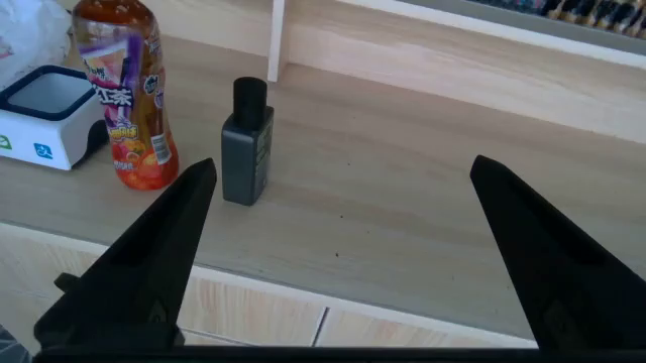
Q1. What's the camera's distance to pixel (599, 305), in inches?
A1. 2.6 inches

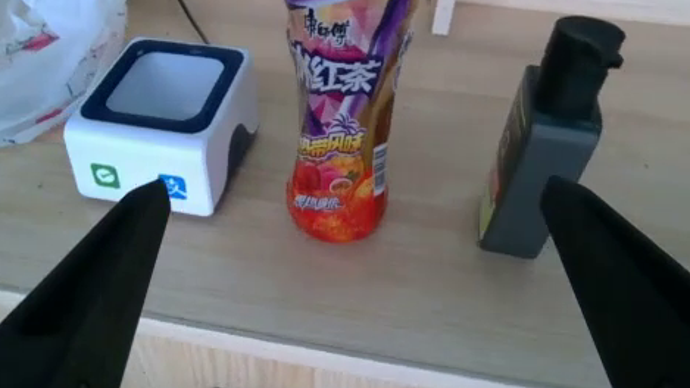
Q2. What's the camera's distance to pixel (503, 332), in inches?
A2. 10.7 inches

